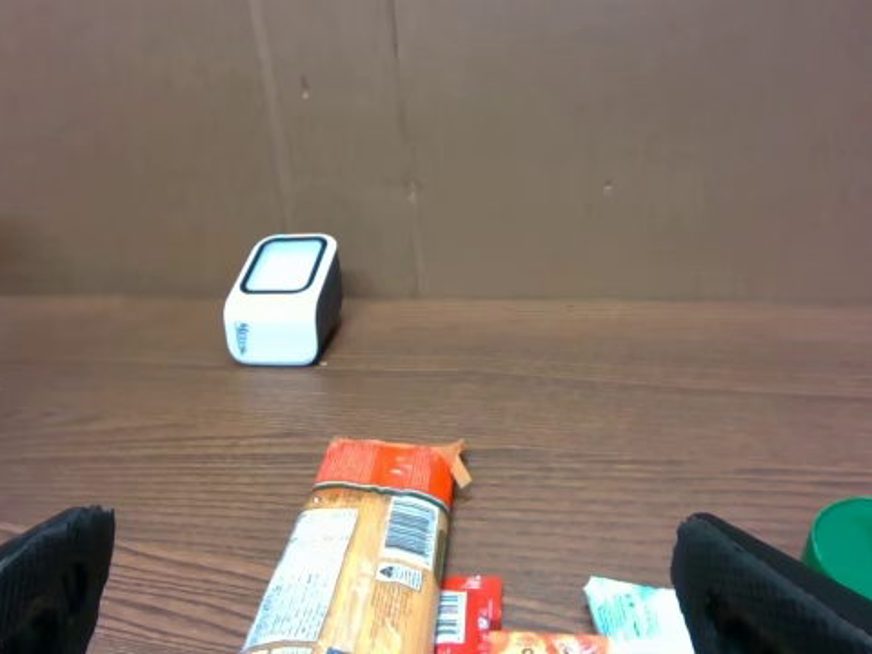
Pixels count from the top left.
[request] What's the camera's distance to the barcode at (409,527)? Tell me briefly.
[reply] 309 mm, roughly.
[request] Left/right offset of the barcode at (409,527) with respect to the end effector? Tell me briefly.
[reply] Estimate: 7 mm to the right.
